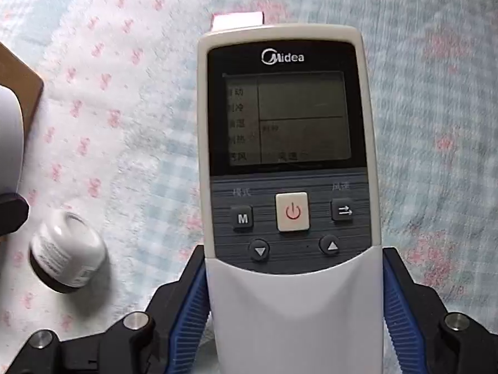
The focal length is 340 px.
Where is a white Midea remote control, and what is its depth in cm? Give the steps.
Position in the image: (288, 211)
Edges: (204, 244), (379, 232)
Size in pixels = √((379 − 204)² + (244 − 232)²) = 175 px
Physical size ≈ 5.3 cm
Depth = focal length × physical size / size in pixels = 340 × 5.3 / 175 = 10.3 cm
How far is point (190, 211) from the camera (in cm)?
25.2
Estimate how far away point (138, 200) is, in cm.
25.3
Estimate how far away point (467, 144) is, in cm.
26.4
